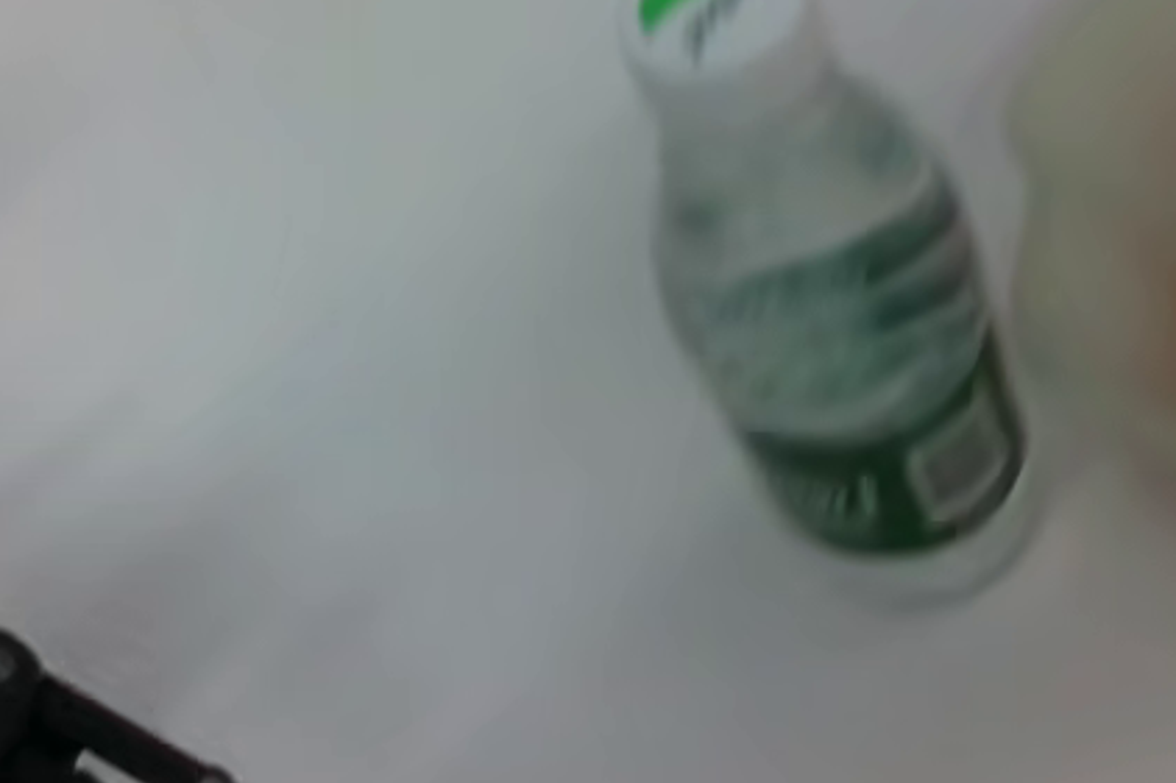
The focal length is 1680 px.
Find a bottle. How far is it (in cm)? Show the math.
Position in the image: (817, 263)
Endpoints: (672, 324), (962, 222)
Size in pixels = √((962 - 672)² + (324 - 222)²) = 307 px
Physical size ≈ 5.5 cm
Distance = focal length × physical size / size in pixels = 1680 × 5.5 / 307 = 30.1 cm
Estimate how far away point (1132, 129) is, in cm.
39.0
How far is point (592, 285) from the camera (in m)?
0.470
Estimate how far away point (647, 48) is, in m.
0.265
